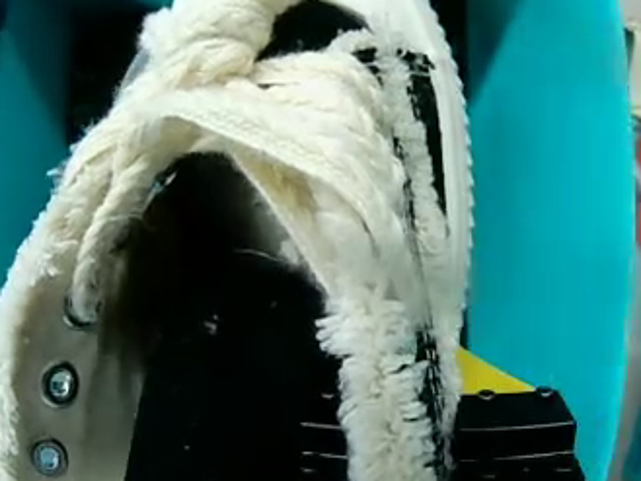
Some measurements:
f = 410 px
Tell me whether the surface at [614, 423] is closer to the camera than the open shoebox near [538, 115]. Return a boolean.
=> True
Measure the straight-line distance from the open shoebox near [538, 115] to the surface at [509, 191]. Give it in centimeters. Digits only.
=> 4
Do you think the surface at [509, 191] or the surface at [585, 39] is closer to the camera?
=> surface at [585, 39]
Check which of the surface at [603, 234] and the surface at [546, 61] is farther from the camera.
=> surface at [546, 61]
From where this photo was taken, how far away is the surface at [540, 378] (centimeters)? Digits only.
=> 17
Along the viewing direction, how far away is the surface at [127, 47] (centimeters)? Digits only.
=> 25
